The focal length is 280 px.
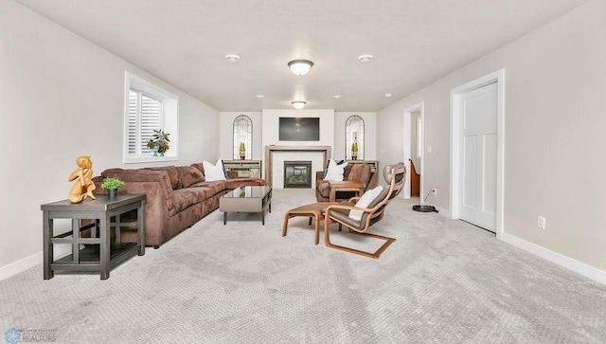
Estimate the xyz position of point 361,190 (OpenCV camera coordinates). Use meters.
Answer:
(1.07, 0.35, 5.14)

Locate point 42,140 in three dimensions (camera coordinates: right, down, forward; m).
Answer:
(-2.54, -0.30, 2.73)

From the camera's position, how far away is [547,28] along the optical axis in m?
2.82

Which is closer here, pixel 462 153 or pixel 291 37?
pixel 291 37

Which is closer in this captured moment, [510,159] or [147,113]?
[510,159]

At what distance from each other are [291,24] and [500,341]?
3.02m

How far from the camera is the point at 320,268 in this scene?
250 centimetres

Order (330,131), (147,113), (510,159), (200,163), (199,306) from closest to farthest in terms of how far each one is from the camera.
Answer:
(199,306) → (510,159) → (147,113) → (200,163) → (330,131)

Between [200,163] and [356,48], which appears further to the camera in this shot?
[200,163]

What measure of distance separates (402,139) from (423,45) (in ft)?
11.7

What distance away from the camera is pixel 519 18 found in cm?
274

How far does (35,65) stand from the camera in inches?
104

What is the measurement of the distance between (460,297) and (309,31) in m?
2.83

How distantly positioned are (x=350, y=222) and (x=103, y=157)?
3.23 meters

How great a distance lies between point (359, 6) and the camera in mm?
2523

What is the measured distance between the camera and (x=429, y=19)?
2.75 metres

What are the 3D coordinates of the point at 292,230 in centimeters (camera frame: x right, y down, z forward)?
(-15, 79, 378)

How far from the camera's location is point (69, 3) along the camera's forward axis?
2.50 meters

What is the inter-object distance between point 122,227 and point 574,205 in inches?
176

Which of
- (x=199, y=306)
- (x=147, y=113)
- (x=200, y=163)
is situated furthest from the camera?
(x=200, y=163)

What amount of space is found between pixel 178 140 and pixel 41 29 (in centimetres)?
321

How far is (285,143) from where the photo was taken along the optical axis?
8.42 meters

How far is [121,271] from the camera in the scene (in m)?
2.45
